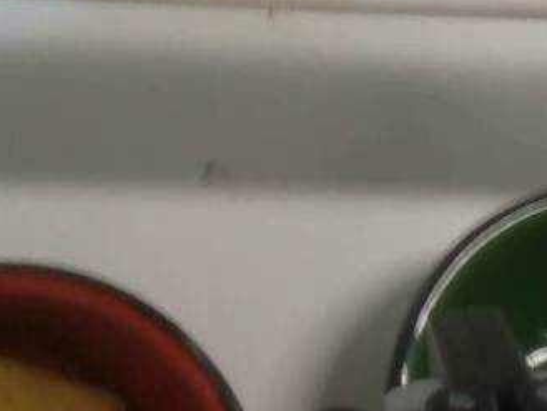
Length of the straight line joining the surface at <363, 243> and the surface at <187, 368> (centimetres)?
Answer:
It comes to 11.9 centimetres.
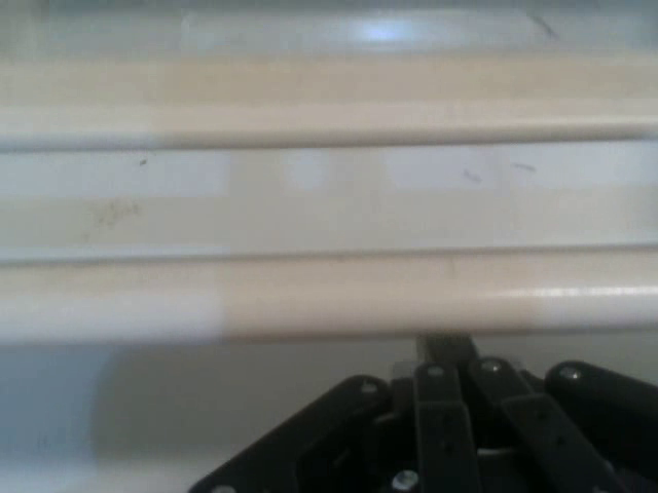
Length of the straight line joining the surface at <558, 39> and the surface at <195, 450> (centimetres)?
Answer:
It comes to 27.0 centimetres.
